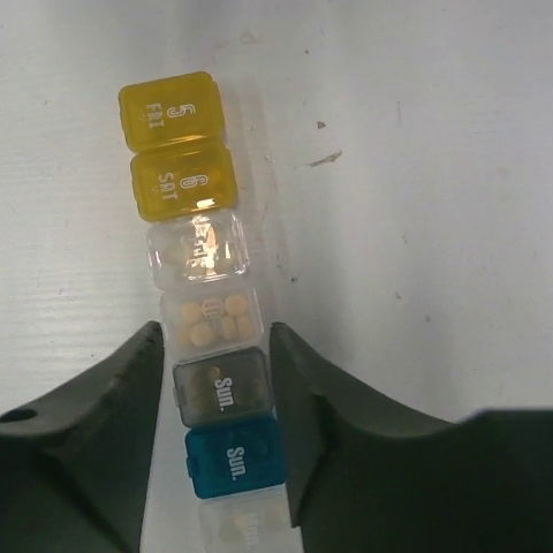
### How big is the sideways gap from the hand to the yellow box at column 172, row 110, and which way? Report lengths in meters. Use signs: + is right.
-0.019

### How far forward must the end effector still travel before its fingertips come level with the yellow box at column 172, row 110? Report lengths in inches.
3.5

